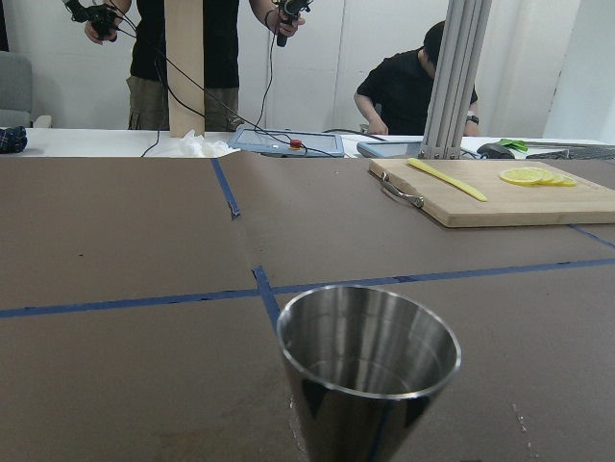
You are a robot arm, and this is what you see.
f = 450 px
Between pixel 459,384 and pixel 508,324, the lens is nearest to pixel 459,384.
When pixel 86,167 and pixel 38,333 are compared by distance to the camera, the closer is pixel 38,333.
As far as I can tell, pixel 449,407 is 10 in from the camera.
The 3D distance between pixel 378,244 and pixel 527,74 comes to 99 in.
The z-distance from the camera to pixel 378,244 is 18 in.
From where the picture was taken, pixel 527,74 is about 98 in away.
